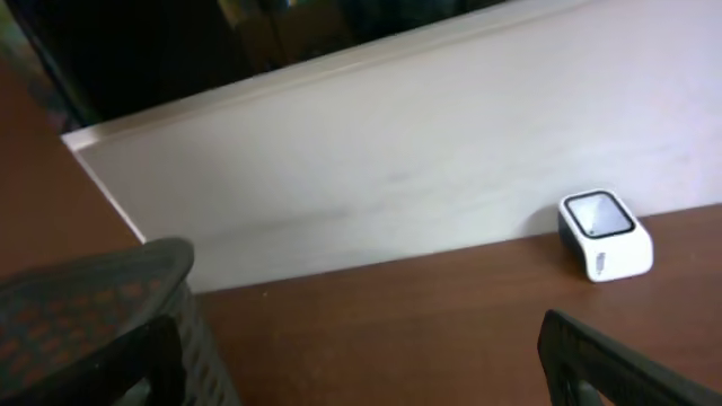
### depth from camera for the scanner at pixel (606, 232)
Use inches. Digits only.
20.8

### In terms of depth, which comes first from the camera: the surface at (58, 141) or the surface at (700, 18)?
surface at (700, 18)

### Could you figure out which of the wall at pixel (429, 148) and the surface at (165, 52) is farther away?
surface at (165, 52)

### Give the 3D distance separating the scanner at pixel (606, 232) and the wall at pixel (429, 148). Use inches. Digits only.
11.4

### Looking at this photo, what's the depth of the surface at (297, 199), in inches? Digits only.
26.6

### From the camera, how far is the surface at (169, 37), in inches? Digits only.
27.1

